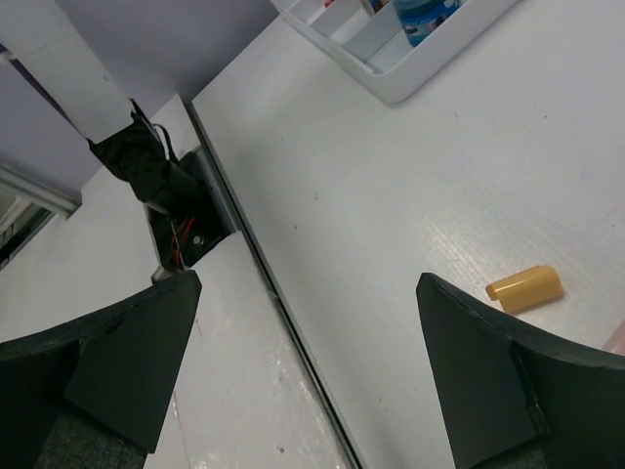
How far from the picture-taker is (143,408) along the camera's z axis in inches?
4.10

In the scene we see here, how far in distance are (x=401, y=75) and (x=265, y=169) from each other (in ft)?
0.646

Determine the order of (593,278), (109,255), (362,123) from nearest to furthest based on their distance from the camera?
(593,278) < (362,123) < (109,255)

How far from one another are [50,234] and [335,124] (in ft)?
2.094

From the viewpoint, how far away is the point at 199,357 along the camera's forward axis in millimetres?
394

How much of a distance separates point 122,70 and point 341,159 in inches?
18.27

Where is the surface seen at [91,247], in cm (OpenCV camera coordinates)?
(-38.0, 2.6, 62.9)

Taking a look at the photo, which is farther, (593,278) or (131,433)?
(593,278)

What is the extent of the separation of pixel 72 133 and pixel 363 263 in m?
0.613

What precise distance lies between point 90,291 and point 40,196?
9.96 inches

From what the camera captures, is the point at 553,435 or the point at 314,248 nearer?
the point at 553,435

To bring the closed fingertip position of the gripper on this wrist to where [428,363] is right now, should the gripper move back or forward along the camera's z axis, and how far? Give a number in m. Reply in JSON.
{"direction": "forward", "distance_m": 0.130}

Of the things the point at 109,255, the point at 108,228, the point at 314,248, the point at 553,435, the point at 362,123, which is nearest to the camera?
the point at 553,435

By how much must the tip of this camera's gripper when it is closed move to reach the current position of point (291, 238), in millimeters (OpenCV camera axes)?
(-25, -12, 257)

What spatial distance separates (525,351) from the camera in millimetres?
73

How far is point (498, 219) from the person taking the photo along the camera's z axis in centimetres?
29.9

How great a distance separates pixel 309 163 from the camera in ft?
1.455

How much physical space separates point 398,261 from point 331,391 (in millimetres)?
120

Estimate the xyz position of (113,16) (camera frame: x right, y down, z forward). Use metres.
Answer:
(-0.322, -0.335, 0.590)

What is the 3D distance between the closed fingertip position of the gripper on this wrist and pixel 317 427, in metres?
0.199

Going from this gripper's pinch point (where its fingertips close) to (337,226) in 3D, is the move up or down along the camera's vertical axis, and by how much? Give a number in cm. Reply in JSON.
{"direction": "up", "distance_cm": 2.5}

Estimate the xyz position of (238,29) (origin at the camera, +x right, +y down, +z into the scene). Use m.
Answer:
(-0.146, -0.359, 0.677)

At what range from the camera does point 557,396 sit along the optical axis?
60 mm

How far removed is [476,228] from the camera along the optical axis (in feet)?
1.001

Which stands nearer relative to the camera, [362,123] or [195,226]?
[362,123]

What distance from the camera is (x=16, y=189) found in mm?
660

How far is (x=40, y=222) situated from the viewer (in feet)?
2.667
